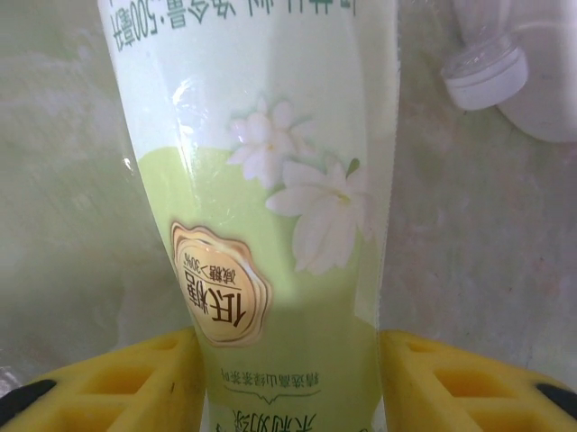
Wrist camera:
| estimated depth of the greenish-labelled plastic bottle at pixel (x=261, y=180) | 6.4 cm |
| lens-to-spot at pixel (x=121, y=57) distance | 6.7 cm |
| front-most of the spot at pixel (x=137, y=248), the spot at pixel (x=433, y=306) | the spot at pixel (x=137, y=248) |
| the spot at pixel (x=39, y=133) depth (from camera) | 10.7 cm |
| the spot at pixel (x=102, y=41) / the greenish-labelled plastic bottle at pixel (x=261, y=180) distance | 8.9 cm |
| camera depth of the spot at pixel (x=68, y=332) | 11.5 cm |
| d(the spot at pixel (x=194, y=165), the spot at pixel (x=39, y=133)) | 7.3 cm |
